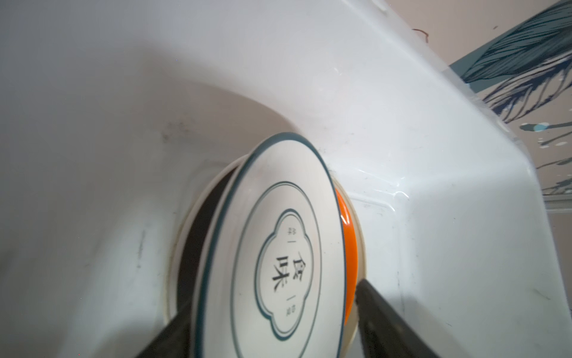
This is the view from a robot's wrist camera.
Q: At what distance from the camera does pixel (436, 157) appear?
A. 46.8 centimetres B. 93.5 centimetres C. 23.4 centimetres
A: C
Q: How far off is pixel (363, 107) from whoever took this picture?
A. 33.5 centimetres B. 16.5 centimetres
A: B
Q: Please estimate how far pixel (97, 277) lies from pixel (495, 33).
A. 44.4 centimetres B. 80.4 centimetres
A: A
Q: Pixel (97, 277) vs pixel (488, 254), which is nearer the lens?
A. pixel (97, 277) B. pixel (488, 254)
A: A
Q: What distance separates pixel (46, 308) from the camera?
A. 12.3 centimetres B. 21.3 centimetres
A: A
